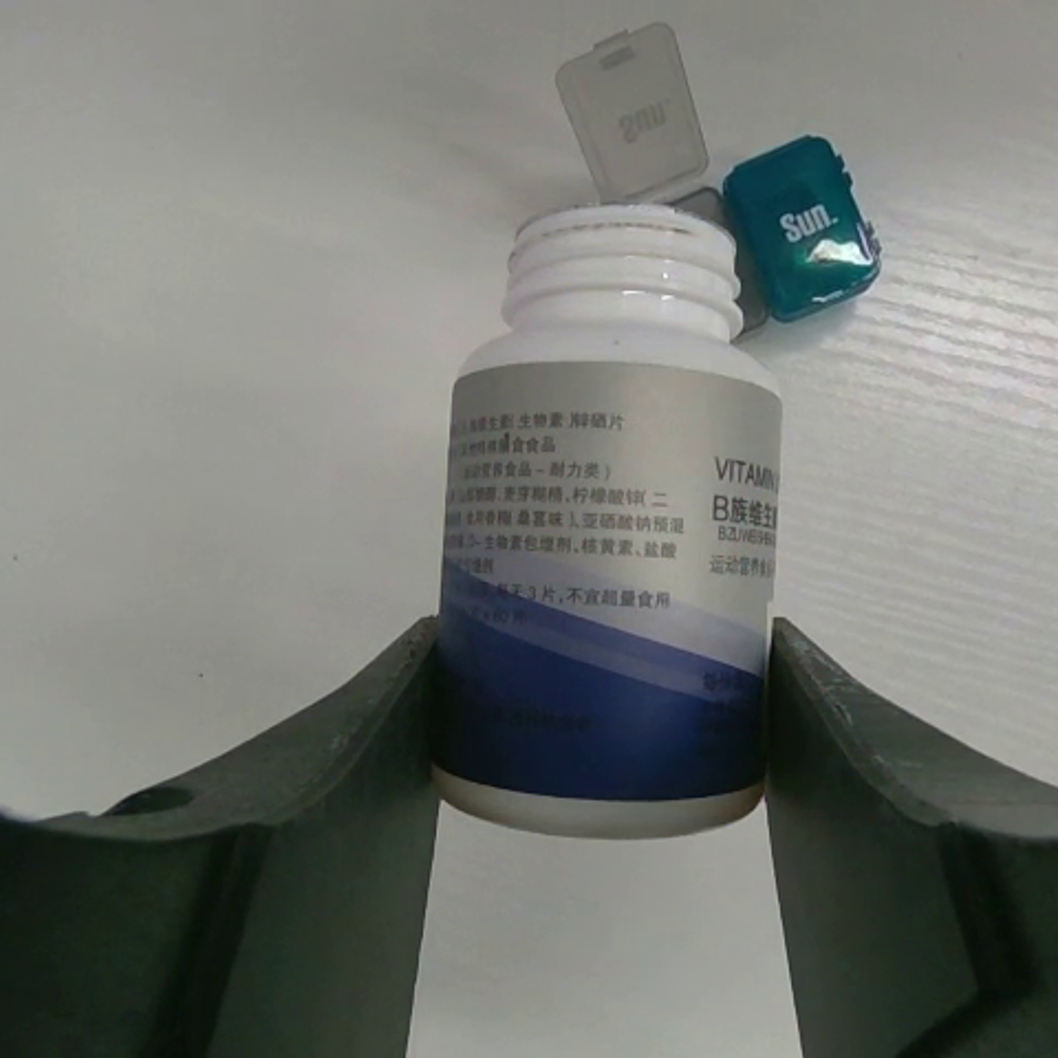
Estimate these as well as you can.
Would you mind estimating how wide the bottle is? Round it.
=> roughly 5 cm
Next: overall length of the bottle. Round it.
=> roughly 8 cm
